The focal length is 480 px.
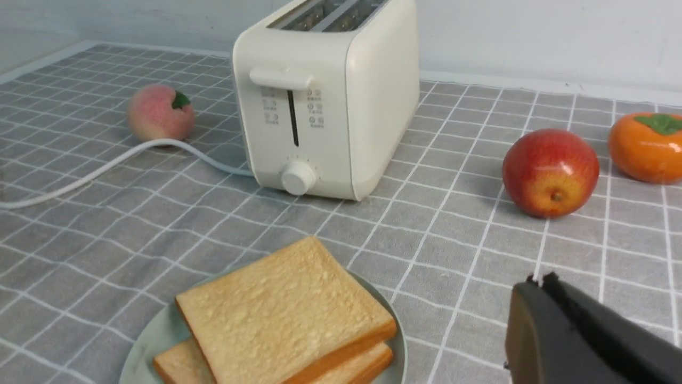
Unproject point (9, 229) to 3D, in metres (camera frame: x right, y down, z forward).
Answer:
(-0.348, 0.029, 0.493)

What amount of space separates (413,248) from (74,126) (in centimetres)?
54.1

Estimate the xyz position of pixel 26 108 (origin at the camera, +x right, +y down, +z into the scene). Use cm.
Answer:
(-51.2, -14.6, 76.4)

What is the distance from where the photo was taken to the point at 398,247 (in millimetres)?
428

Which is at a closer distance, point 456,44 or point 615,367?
point 615,367

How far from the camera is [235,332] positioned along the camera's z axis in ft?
1.04

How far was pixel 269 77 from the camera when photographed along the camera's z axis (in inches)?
15.58

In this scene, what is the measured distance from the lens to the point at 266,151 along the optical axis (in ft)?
1.50

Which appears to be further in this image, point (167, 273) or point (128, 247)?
point (128, 247)

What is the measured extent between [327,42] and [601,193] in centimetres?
30.2

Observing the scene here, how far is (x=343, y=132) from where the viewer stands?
41.8 centimetres

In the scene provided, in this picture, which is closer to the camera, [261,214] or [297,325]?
[297,325]

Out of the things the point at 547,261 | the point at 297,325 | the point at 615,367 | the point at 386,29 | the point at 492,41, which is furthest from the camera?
the point at 492,41

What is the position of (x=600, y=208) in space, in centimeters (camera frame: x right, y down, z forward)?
(23.4, 0.8, 45.6)

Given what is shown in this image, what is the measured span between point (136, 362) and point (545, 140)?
1.193 ft

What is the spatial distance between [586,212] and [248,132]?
1.065 ft

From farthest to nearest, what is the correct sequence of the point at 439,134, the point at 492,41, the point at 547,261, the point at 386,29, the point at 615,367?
1. the point at 492,41
2. the point at 439,134
3. the point at 386,29
4. the point at 547,261
5. the point at 615,367

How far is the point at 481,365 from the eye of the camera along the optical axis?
0.32 metres

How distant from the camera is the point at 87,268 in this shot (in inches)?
17.01

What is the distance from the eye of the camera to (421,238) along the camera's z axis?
433mm

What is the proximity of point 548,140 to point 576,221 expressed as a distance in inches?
3.26

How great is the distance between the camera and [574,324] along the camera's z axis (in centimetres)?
9.1

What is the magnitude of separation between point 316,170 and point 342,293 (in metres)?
0.15
